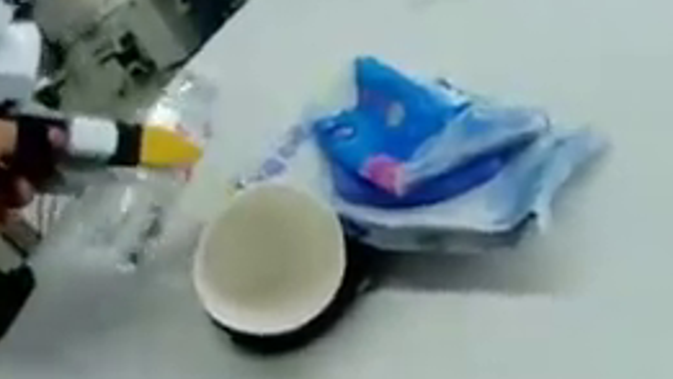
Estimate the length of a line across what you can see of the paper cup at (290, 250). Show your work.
True span ≈ 8.0 cm
Edges: (215, 326), (332, 209)
Span in the image = sqrt((332 - 215)^2 + (326 - 209)^2) = 165 px
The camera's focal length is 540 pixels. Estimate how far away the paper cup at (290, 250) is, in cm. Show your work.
Depth = focal length * true span / span in the image = 540 * 8.0 / 165 = 26.2 cm
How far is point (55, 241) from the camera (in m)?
0.589
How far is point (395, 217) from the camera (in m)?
0.274
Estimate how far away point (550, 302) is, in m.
0.231
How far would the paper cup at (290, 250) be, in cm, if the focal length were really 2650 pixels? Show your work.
Depth = focal length * true span / span in the image = 2650 * 8.0 / 165 = 128.5 cm
